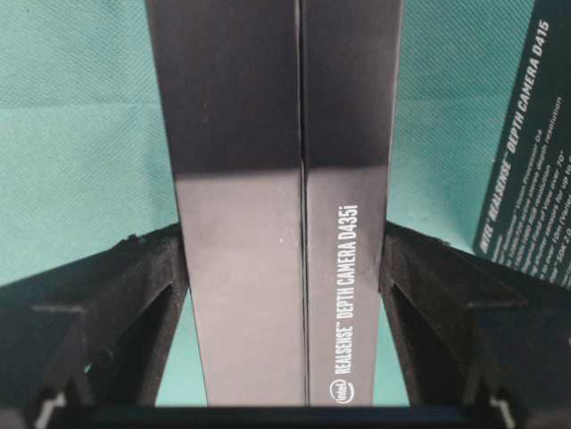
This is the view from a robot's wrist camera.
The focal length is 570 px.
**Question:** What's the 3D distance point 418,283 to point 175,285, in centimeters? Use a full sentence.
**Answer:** The real-world distance between point 418,283 and point 175,285 is approximately 6.3 cm.

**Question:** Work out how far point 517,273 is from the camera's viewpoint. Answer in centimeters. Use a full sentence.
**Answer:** Point 517,273 lies at roughly 11.0 cm from the camera.

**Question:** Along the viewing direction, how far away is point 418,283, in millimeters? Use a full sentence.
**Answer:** The camera is separated from point 418,283 by 129 mm.

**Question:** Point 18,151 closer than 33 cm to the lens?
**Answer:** yes

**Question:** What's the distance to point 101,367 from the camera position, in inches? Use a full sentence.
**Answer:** From where the picture was taken, point 101,367 is about 5.2 in away.

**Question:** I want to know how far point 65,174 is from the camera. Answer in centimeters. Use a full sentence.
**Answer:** From the viewpoint of this photo, point 65,174 is 22.1 cm away.

